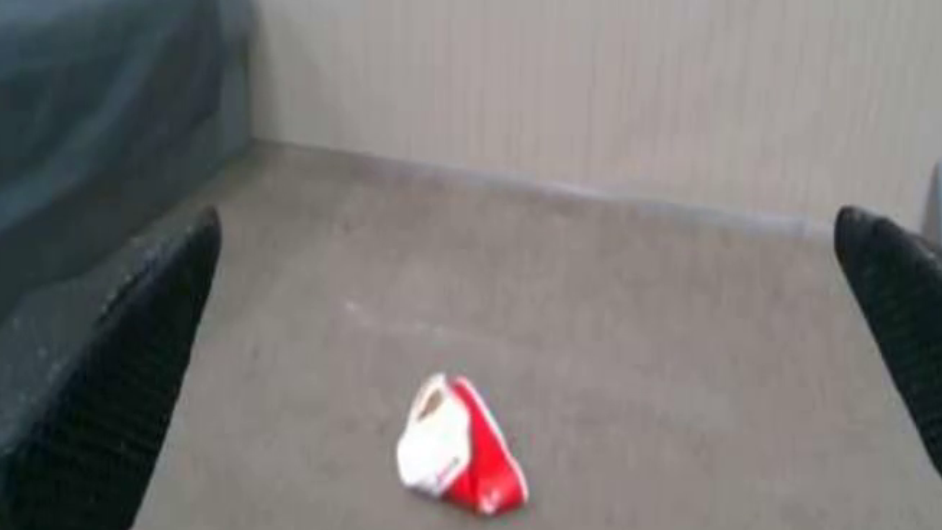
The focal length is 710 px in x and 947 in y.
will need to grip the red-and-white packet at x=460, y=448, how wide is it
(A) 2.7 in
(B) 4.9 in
B
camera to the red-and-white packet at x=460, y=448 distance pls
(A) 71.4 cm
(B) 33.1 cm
A
